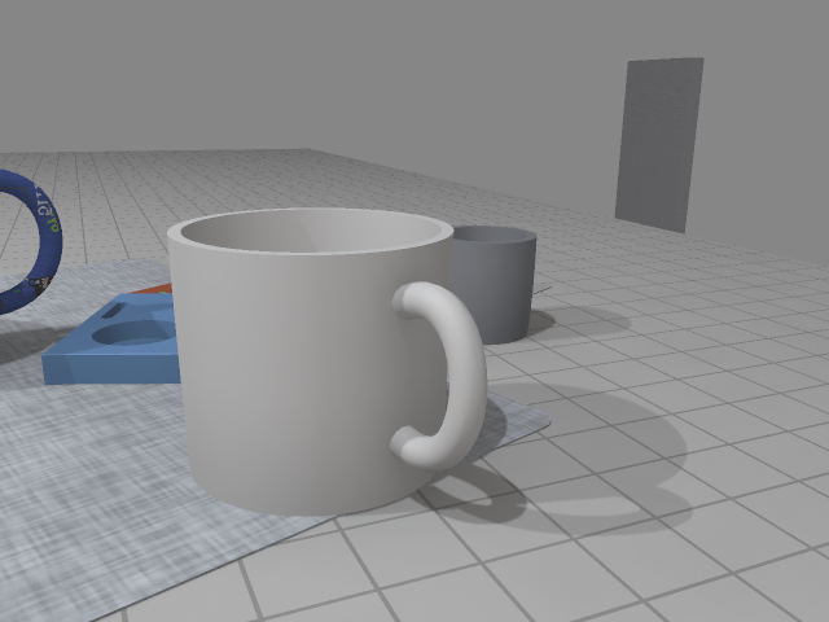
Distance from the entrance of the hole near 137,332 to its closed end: 0.9 cm
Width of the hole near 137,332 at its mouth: 3.8 cm
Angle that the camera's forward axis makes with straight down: 74 deg
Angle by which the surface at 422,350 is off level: 89 deg
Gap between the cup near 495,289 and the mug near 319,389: 8.9 cm
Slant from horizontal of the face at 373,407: 89 deg
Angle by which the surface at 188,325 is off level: 89 deg
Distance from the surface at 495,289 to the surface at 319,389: 17.4 cm
